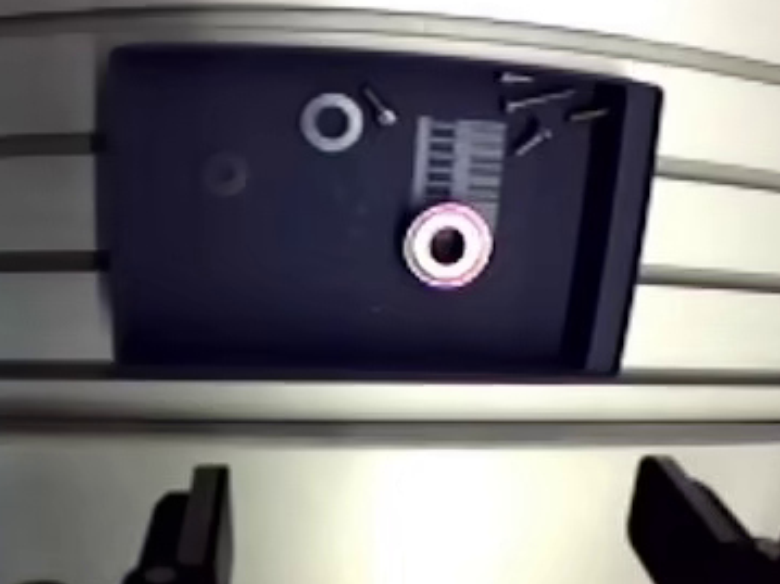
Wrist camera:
Lit by the same flash from equal distance, which of the washer near (326, 100) or the dark tray near (261, 283) would block more of the light?
the dark tray

Swinging the camera left or right: which one points it more at the dark tray near (261, 283)?
left

